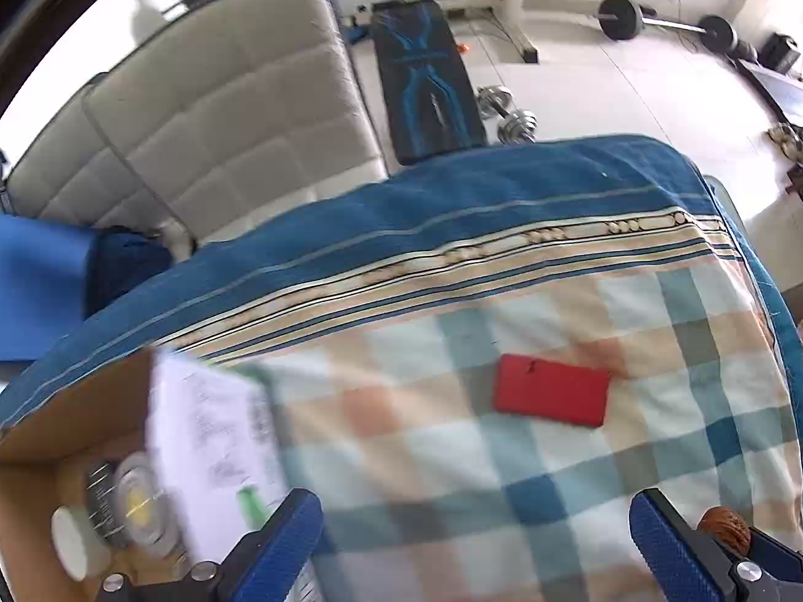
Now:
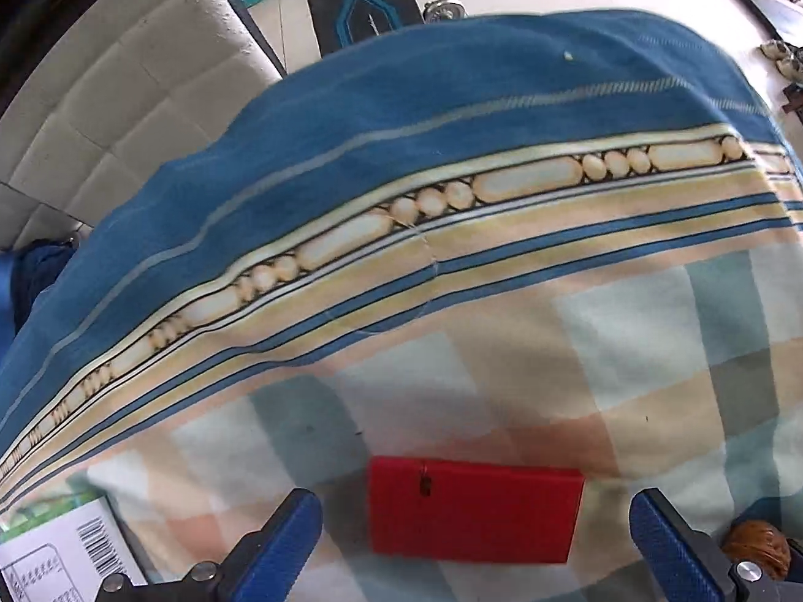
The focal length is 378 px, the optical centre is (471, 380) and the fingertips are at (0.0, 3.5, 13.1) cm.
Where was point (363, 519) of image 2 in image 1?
[491, 392]
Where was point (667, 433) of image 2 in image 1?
[652, 355]
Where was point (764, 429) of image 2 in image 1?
[712, 367]
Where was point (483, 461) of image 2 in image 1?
[560, 361]
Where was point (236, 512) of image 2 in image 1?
[405, 386]
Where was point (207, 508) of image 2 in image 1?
[381, 383]
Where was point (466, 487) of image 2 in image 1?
[551, 372]
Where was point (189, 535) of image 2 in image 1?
[361, 400]
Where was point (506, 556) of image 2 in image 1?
[569, 418]
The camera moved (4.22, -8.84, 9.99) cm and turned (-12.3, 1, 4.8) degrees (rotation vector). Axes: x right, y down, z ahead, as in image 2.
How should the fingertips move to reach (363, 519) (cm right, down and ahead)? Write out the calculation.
Same point in image 1: (491, 392)
Lens distortion: small
Without the rotation = (491, 392) rotated by (12.3, -1, -4.8) degrees = (482, 309)
Disparity in y = 309 - 519 = -210 px
Pixels from centre = 309 - 380 = -71 px
Depth = (focal length * move down - pixels from centre * move ahead) / disparity = (378 * (-8.84) - (-71) * 9.99) / (-210) = (-3341.52 - (-709.29)) / (-210) = -2632.23 / (-210) = 12.5 cm
Right of the camera ~ -3.9 cm
Down from the camera ~ 5.0 cm
From the fingertips = (right, down, depth) - fingertips = (-3.9, 5.0, 12.5) - (0.0, 3.5, 13.1) = (-3.9, 1.5, -0.6) cm
Between the fingers? maybe
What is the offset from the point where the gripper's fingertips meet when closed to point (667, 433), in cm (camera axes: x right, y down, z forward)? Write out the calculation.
Same point in image 1: (652, 355)
Lens distortion: too large to triangulate
Estimated depth ~ 11.1 cm
Right of the camera ~ 6.4 cm
Down from the camera ~ 1.7 cm
From the fingertips = (right, down, depth) - fingertips = (6.4, 1.7, 11.1) - (0.0, 3.5, 13.1) = (6.4, -1.8, -2.0) cm
Between the fingers? no
